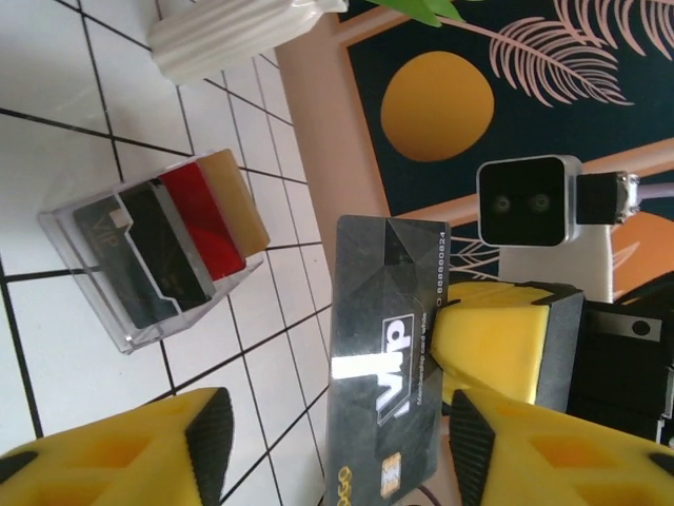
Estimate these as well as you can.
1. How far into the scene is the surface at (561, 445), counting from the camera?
roughly 6.9cm
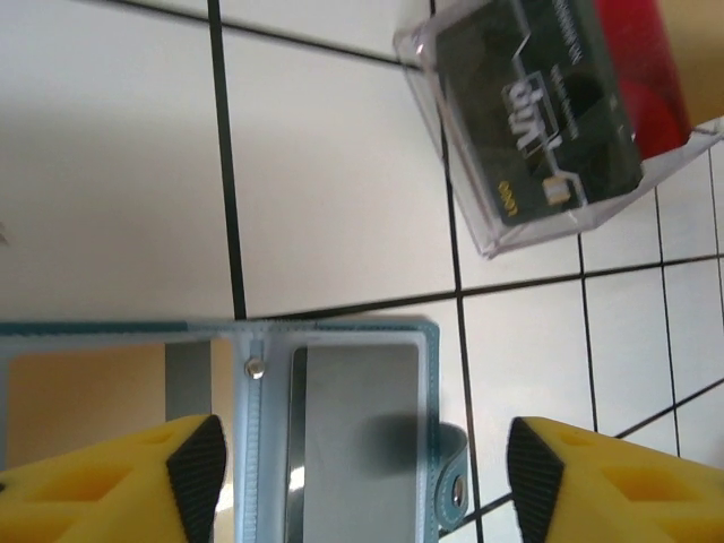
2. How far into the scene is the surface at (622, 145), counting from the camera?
roughly 17.3cm
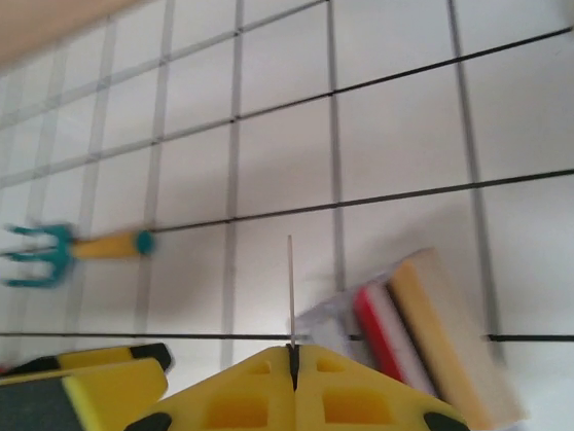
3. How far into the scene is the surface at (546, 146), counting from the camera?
roughly 26.2cm
